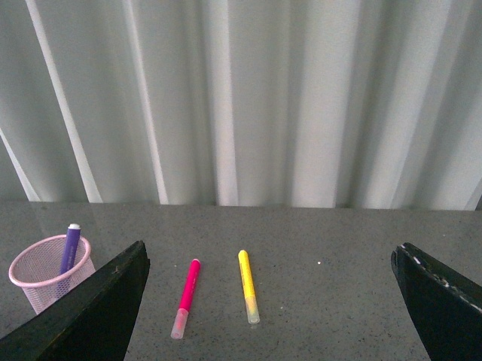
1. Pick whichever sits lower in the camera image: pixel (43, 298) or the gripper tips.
Pixel (43, 298)
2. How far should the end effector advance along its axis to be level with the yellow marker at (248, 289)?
Approx. 22.4 centimetres
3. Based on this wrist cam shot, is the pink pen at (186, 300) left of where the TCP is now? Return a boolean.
True
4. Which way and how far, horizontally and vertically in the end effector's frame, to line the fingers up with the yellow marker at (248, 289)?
Right by 0.2 centimetres, down by 28.0 centimetres
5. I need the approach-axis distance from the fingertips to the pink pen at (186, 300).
Approx. 20.7 centimetres
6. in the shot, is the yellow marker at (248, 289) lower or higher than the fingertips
Lower
